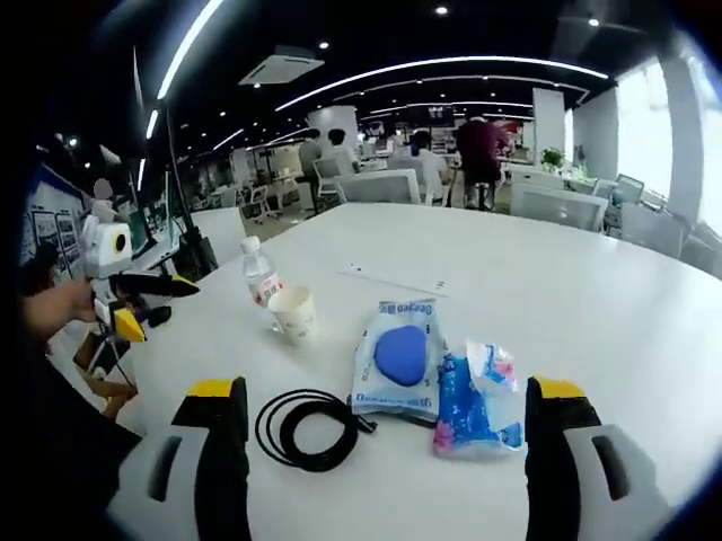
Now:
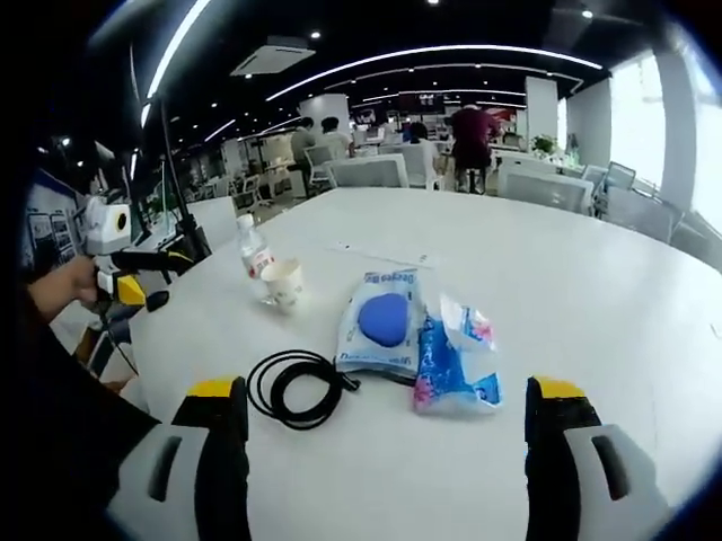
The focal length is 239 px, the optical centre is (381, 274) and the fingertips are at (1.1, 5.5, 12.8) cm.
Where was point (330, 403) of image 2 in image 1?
[345, 445]
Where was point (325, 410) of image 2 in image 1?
[340, 453]
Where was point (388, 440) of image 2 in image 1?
[407, 484]
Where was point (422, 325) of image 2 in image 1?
[442, 362]
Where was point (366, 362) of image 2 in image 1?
[383, 405]
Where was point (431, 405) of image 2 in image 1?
[453, 450]
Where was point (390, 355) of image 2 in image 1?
[409, 396]
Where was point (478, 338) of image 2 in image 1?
[501, 377]
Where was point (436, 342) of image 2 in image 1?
[458, 383]
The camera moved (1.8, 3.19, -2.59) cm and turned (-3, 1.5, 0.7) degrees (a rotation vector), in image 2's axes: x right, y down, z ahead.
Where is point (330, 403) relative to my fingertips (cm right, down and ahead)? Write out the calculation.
Same point in image 1: (345, 445)
Lens distortion: too large to triangulate
Estimated depth ≈ 25.7 cm
Right of the camera ≈ -6.2 cm
Down from the camera ≈ 15.7 cm
From the fingertips = (right, down, depth) - fingertips = (-6.2, 15.7, 25.7) - (1.1, 5.5, 12.8) = (-7.3, 10.2, 12.9) cm
If I closed now, would that point be between the fingertips? no
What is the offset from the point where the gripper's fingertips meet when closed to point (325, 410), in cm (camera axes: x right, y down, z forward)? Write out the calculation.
Same point in image 1: (340, 453)
Lens distortion: too large to triangulate
Estimated depth ≈ 24.9 cm
Right of the camera ≈ -6.8 cm
Down from the camera ≈ 16.4 cm
From the fingertips = (right, down, depth) - fingertips = (-6.8, 16.4, 24.9) - (1.1, 5.5, 12.8) = (-7.9, 10.9, 12.1) cm
If I closed now, would that point be between the fingertips? no
